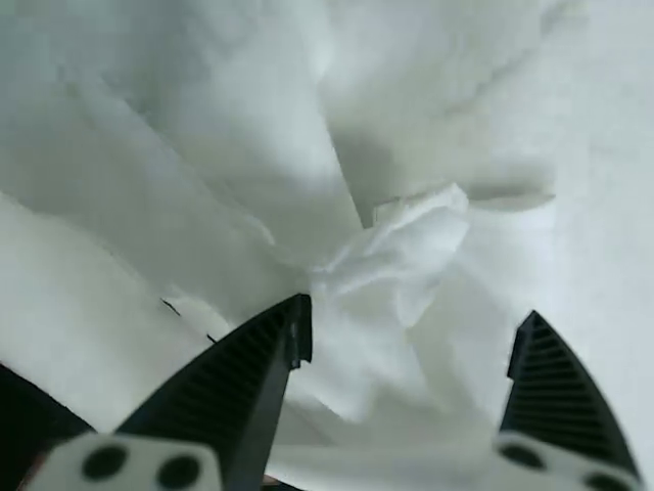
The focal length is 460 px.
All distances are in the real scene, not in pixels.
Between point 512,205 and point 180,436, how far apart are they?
0.384 feet

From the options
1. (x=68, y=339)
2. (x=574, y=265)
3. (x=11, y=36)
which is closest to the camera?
(x=11, y=36)

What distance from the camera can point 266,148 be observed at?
14.3 cm

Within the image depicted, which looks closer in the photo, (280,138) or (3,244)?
(280,138)

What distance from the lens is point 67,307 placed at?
0.193 meters

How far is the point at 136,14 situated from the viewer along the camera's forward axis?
127mm

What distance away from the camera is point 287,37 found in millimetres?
129

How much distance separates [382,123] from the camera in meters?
0.141

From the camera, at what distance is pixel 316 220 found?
15.0 cm

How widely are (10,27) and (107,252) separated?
0.078 metres

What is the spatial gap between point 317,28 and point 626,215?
4.47 inches

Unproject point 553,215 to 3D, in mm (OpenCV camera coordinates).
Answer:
(70, -10, 152)

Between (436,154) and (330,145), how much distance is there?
3.4 centimetres

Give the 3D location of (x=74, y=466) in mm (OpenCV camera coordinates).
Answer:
(-40, 33, 69)

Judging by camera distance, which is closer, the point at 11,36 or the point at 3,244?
the point at 11,36

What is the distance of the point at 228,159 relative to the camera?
14.6cm

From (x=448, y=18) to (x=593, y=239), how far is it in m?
0.087

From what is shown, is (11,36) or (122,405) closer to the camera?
(11,36)

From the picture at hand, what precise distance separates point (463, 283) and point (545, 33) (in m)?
0.082

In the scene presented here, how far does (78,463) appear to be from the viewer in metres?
0.070

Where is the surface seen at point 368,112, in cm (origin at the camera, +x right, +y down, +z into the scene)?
(0.9, -4.1, 14.0)

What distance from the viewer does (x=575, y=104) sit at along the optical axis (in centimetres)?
13.4

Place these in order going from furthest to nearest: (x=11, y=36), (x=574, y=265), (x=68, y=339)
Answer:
1. (x=68, y=339)
2. (x=574, y=265)
3. (x=11, y=36)
